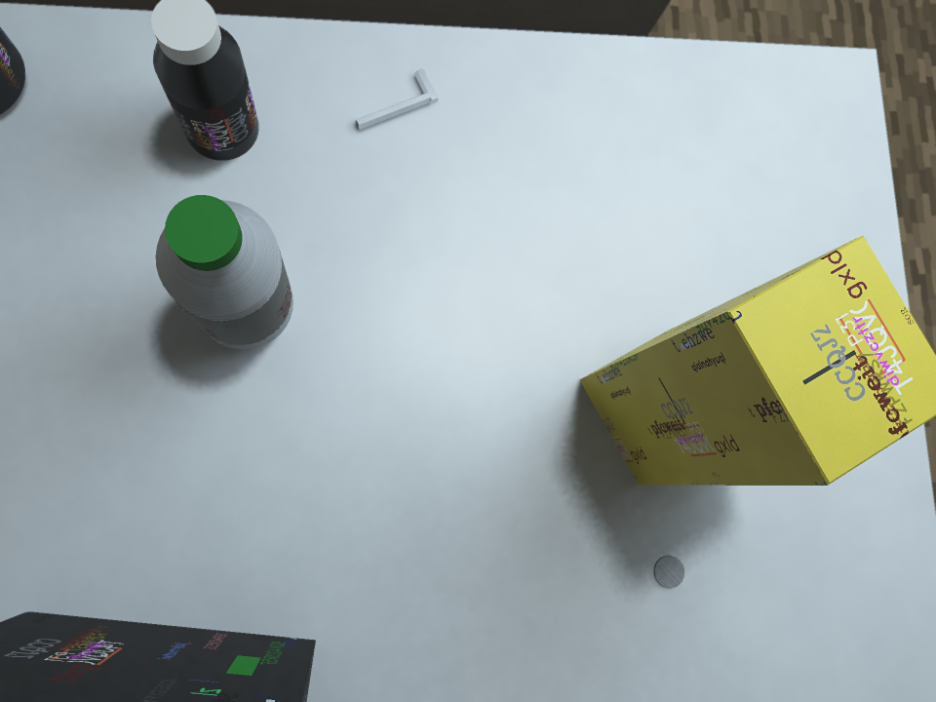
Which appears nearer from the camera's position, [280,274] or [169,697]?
[169,697]

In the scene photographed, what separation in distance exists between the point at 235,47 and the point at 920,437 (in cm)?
48.3

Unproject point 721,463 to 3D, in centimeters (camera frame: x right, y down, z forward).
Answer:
(11.7, 5.2, 36.5)

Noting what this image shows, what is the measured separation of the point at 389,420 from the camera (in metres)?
0.47

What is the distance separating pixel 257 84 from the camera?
0.49m

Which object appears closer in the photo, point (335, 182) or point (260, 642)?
point (260, 642)

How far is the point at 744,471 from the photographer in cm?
34.7

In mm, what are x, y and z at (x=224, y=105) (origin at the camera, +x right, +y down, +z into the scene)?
(-130, -131, 419)

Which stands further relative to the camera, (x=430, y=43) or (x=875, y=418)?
(x=430, y=43)

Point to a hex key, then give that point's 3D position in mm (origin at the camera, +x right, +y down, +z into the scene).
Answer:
(403, 105), at (-41, -155, 496)

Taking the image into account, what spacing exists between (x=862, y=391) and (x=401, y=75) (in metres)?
0.34

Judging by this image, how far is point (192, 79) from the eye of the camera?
15.49 inches

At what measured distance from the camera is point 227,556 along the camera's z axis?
0.44 metres

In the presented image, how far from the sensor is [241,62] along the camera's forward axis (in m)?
0.41

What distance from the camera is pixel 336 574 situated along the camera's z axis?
1.475ft

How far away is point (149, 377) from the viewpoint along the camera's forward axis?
1.485 feet

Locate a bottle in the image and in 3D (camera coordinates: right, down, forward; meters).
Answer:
(225,271), at (-0.108, -0.035, 0.350)

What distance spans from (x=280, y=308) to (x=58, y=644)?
7.49 inches

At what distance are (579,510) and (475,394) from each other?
0.310 feet
